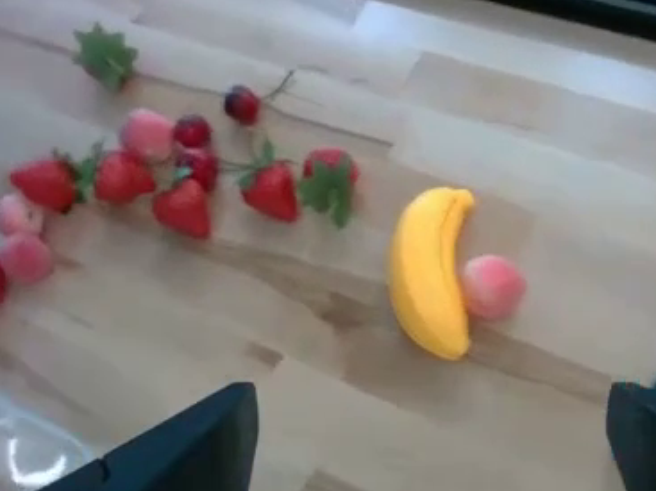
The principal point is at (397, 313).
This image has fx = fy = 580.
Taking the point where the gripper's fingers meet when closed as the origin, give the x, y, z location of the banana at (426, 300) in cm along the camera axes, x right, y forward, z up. (0.5, 17.4, 2.2)
